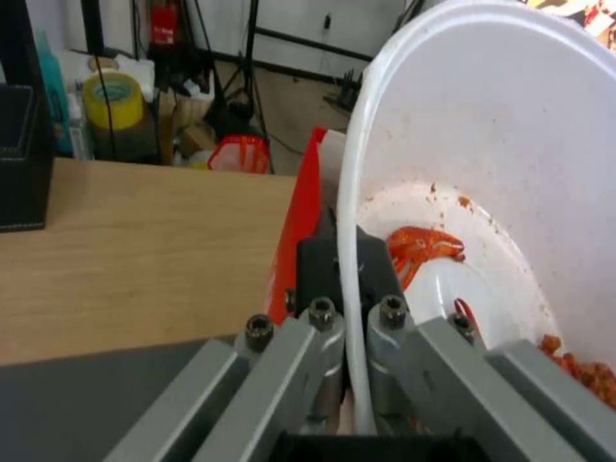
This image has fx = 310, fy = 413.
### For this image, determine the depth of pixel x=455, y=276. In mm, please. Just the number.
213

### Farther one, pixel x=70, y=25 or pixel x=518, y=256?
pixel x=70, y=25

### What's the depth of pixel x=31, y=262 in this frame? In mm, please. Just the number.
387

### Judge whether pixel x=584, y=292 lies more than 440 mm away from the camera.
no

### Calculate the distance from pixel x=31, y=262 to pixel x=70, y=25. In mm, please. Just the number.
873

